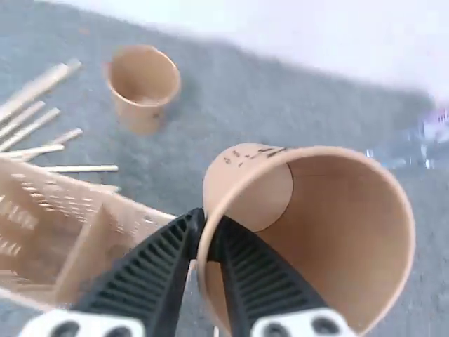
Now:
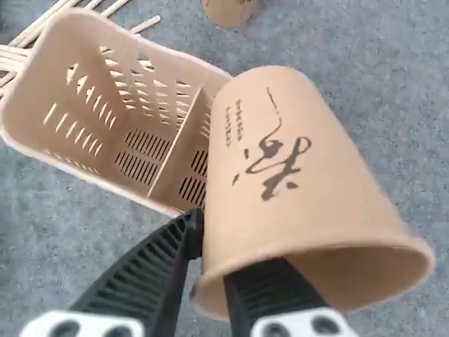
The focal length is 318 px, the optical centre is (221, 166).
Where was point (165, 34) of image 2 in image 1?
[85, 143]
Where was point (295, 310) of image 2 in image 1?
on the gripper
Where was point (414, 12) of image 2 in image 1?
[285, 118]
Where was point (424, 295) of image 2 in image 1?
out of view
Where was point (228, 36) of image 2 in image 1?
[141, 142]
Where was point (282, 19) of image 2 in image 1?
[185, 127]
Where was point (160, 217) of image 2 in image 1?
hidden
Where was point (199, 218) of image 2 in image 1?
on the gripper
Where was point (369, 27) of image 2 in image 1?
[253, 131]
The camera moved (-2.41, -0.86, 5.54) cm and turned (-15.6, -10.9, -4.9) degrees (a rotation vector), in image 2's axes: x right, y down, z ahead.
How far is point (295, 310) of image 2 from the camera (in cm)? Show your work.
Same point in image 1: it moves with the camera, so can't triangulate
Depth by eye ≈ 8.3 cm
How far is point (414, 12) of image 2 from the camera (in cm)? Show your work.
Same point in image 1: (285, 118)
Lens distortion: small
Corrected for the turn = (285, 118) rotated by (15.6, 10.9, 4.9) degrees = (369, 26)
Parallax in x = 369 − 414 = -45 px
Pixels from centre = 369 − 221 = 148 px
Depth = (focal length × move right − pixels from centre × move ahead) / parallax = (318 × (-2.41) − 148 × 5.54) / (-45) = (-766.38 − 819.92) / (-45) = -1586.3 / (-45) = 35.3 cm
